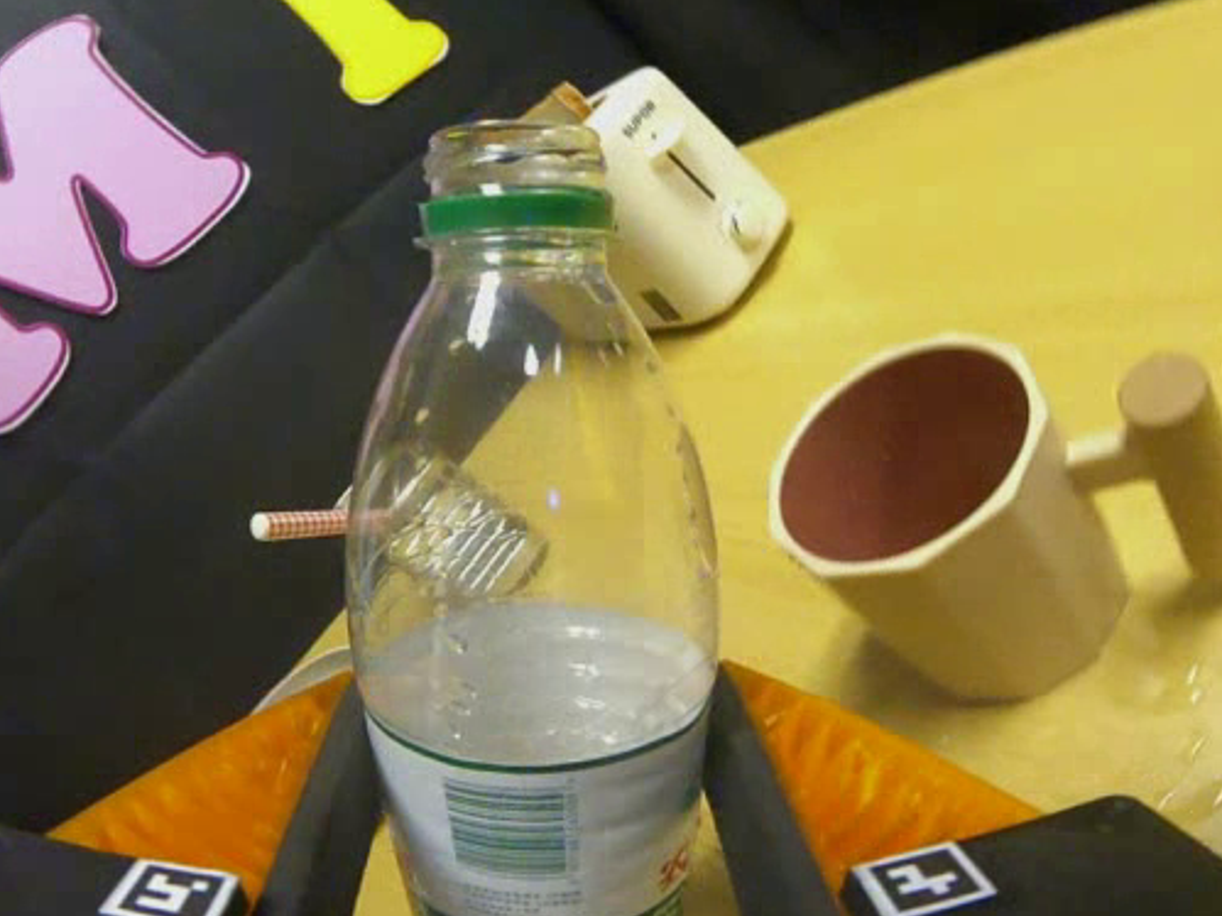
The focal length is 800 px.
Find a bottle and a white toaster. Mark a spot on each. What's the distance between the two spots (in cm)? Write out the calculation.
Bottle: at (532, 544), depth ~ 10.5 cm
White toaster: at (684, 189), depth ~ 47.8 cm
Gap across the image ~ 16.8 cm
Depth gap = 47.8 - 10.5 = 37.3 cm
Distance = sqrt(gap across the image**2 + depth gap**2) = sqrt(16.8**2 + 37.3**2) = 40.9 cm
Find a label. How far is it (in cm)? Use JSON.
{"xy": [539, 873], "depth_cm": 10.1}
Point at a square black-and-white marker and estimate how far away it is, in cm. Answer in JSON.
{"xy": [165, 895], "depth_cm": 6.0}
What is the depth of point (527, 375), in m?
0.109
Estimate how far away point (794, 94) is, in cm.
96.9
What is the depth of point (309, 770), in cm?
10.3
